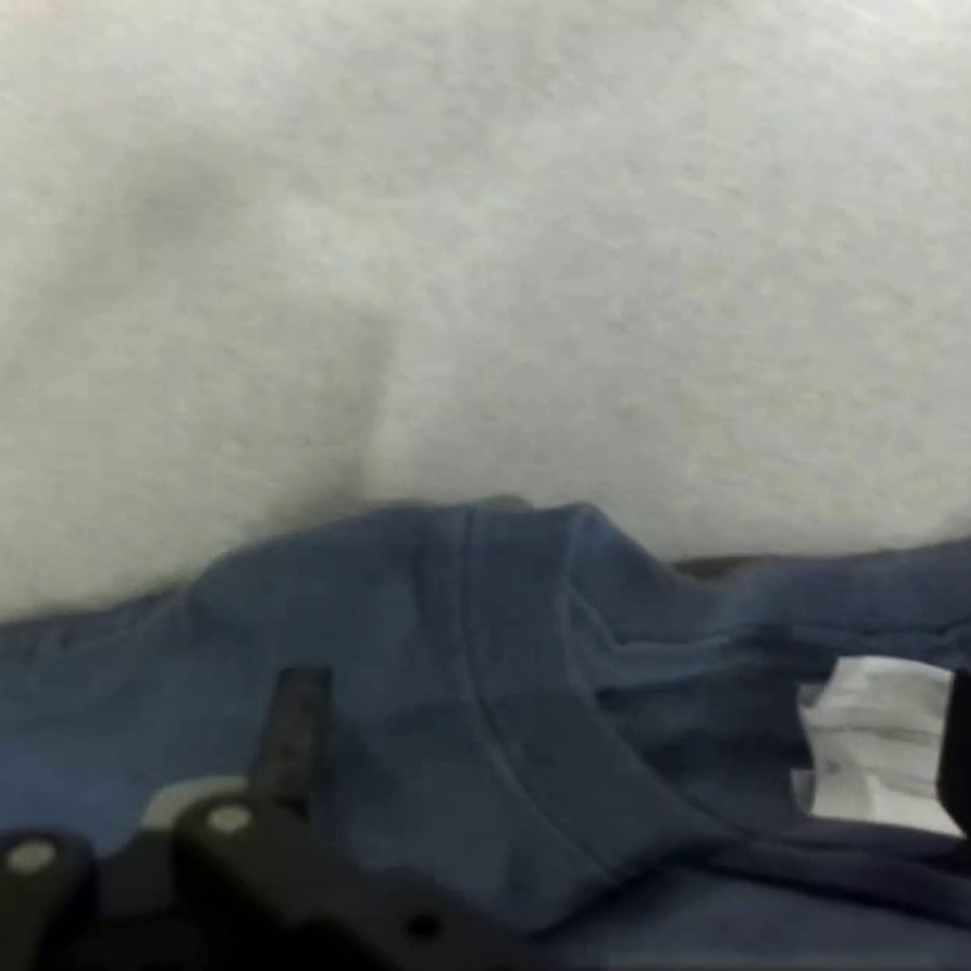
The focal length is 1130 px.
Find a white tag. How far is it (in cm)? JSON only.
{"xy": [874, 713], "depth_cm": 18.9}
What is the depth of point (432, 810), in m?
0.195
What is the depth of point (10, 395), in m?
0.183
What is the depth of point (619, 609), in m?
0.188
